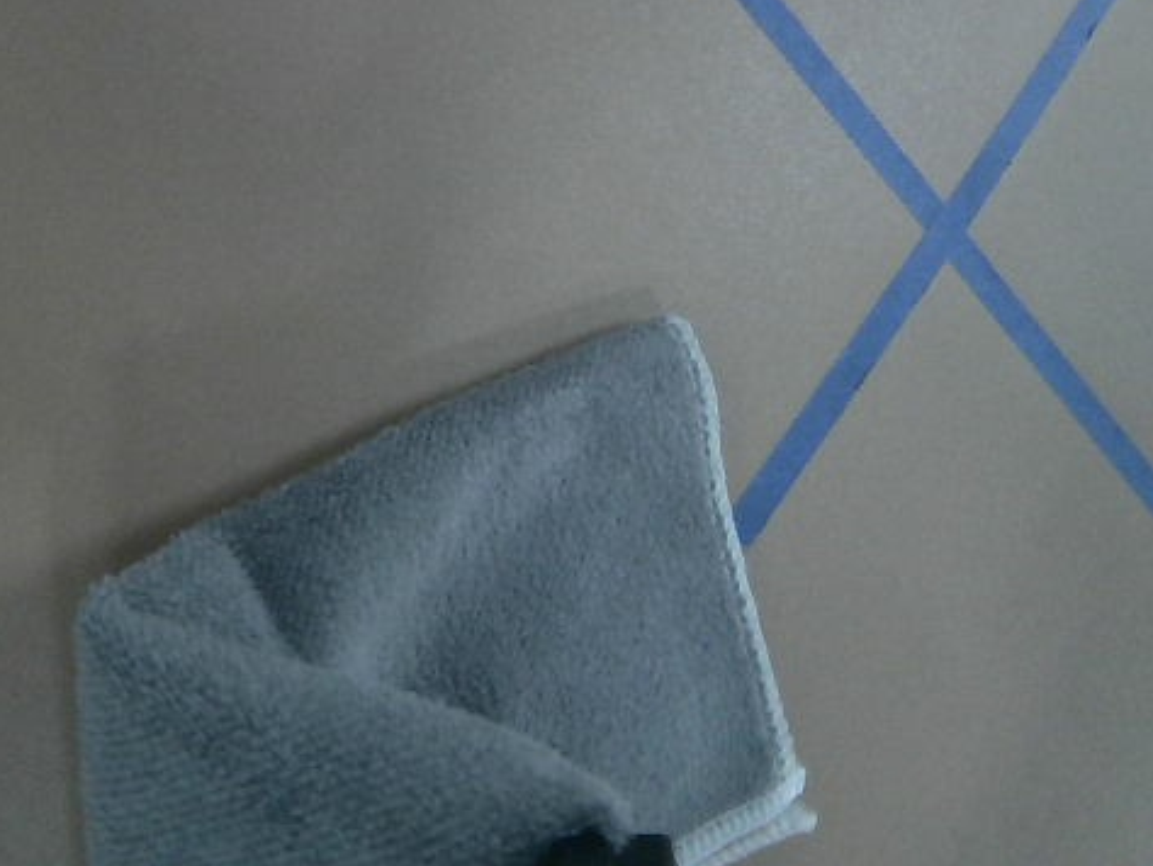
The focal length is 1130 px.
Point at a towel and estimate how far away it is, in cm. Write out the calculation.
Position in the image: (470, 648)
Endpoints: (80, 734), (746, 579)
Apparent span = √((746 − 80)² + (734 − 579)²) = 684 px
Actual span ≈ 13.9 cm
Distance from the camera = focal length × actual span / apparent span = 1130 × 13.9 / 684 = 23.0 cm
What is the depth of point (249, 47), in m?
0.220
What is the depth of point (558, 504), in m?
0.236
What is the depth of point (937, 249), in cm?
28.7
